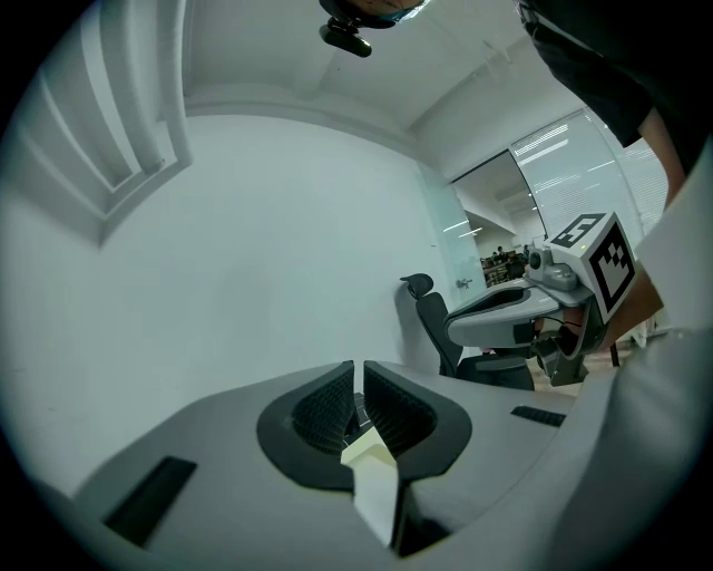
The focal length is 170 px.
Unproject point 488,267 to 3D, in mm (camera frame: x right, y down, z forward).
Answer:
(3578, -504, 3875)

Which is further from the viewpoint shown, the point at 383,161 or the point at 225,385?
the point at 383,161

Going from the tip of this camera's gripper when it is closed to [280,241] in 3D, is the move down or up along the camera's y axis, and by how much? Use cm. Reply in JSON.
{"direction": "up", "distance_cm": 28.7}

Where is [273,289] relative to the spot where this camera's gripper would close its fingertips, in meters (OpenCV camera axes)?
(-0.417, -0.035, 0.664)

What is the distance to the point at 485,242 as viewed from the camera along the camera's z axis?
14.318ft

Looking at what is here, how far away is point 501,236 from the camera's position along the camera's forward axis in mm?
4242

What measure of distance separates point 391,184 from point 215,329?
169.0cm

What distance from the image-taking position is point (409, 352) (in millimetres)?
1158

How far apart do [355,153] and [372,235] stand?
831mm

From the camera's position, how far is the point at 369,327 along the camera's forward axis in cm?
102.0

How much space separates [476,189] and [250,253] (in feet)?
14.219

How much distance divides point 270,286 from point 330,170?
93.3cm

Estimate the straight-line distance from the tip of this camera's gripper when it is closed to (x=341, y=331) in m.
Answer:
0.841

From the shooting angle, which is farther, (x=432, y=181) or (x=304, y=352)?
(x=432, y=181)

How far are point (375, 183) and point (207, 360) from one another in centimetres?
163.8

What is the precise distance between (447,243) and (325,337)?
1.588 metres

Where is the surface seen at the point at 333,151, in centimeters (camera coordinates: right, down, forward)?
(-18.6, -108.5, 113.5)

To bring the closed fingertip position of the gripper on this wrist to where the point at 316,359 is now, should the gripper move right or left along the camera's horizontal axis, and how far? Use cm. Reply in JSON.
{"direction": "left", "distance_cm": 21.5}

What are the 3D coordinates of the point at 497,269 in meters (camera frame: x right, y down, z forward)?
(3.658, -0.425, 3.620)

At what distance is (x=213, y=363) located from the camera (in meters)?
0.570

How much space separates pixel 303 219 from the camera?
0.916 m

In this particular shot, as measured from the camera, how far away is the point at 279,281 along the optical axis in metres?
0.794

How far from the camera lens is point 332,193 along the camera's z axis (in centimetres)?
105.5

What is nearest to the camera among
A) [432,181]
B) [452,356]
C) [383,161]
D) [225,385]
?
[225,385]

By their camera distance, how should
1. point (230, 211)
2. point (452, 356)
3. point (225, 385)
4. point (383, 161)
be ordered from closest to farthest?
1. point (225, 385)
2. point (230, 211)
3. point (452, 356)
4. point (383, 161)

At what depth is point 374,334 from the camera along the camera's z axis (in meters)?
1.032

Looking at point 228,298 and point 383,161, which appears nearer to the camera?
point 228,298
